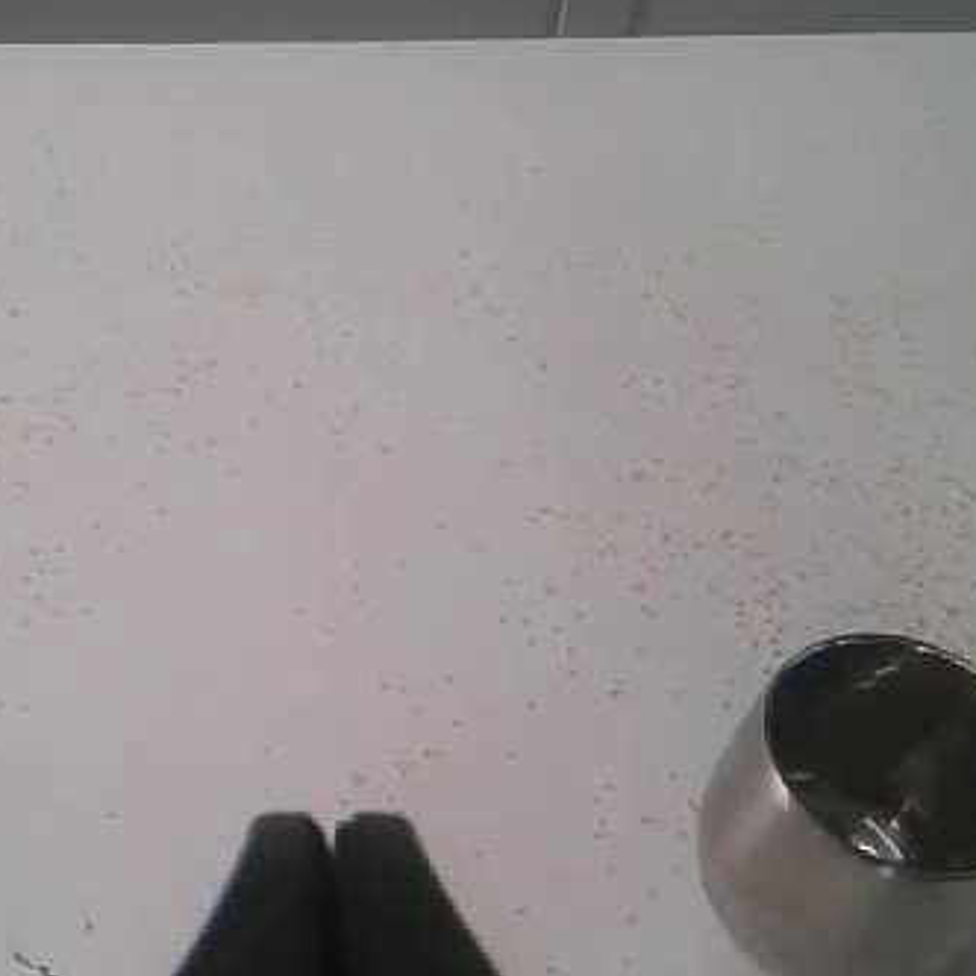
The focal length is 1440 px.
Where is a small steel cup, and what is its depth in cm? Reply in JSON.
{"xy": [877, 806], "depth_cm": 39.2}
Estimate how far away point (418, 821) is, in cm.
40.4
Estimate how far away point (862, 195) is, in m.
0.601
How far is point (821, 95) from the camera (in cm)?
65.1
